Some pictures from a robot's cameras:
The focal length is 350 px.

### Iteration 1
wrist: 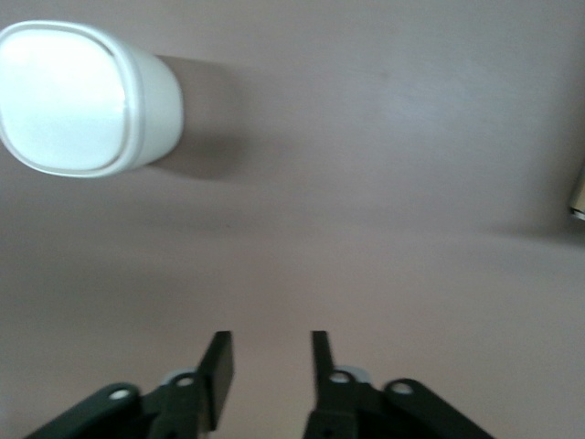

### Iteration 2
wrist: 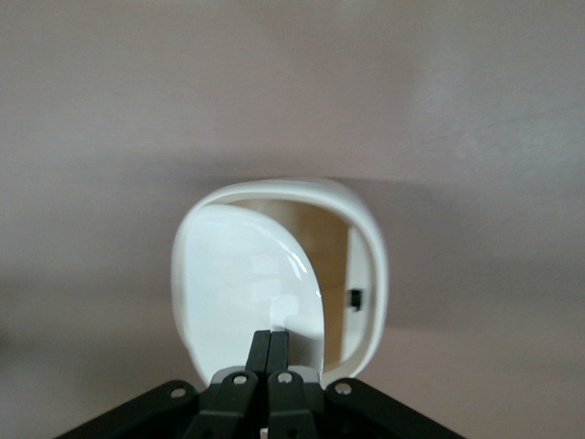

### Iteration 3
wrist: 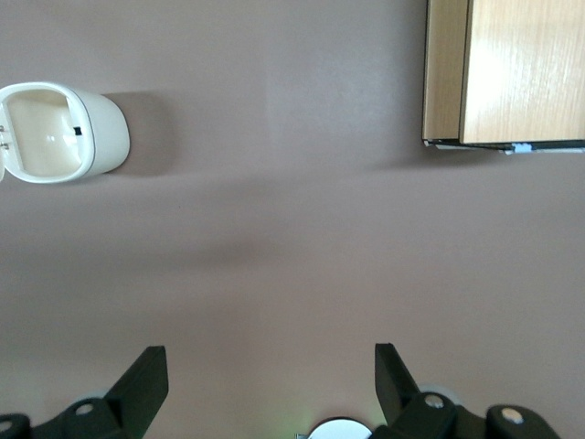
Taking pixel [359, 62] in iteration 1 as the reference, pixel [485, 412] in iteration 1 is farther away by 13.0 cm.
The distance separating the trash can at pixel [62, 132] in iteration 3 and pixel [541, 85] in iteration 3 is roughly 66.4 cm.
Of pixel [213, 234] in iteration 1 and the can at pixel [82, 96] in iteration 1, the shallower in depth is the can at pixel [82, 96] in iteration 1.
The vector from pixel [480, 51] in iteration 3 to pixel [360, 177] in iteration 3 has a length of 25.4 cm.
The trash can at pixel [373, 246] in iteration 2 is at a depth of 19.7 cm.
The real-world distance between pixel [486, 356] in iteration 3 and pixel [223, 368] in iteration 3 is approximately 52.1 cm.
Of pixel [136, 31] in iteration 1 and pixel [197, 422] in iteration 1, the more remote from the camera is pixel [136, 31] in iteration 1.
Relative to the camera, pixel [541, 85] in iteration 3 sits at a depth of 41.8 cm.
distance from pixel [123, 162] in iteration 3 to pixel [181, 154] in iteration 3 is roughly 10.2 cm
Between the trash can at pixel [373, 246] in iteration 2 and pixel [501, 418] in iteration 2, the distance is 28.1 cm.
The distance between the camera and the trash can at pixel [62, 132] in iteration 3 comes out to 53.3 cm.
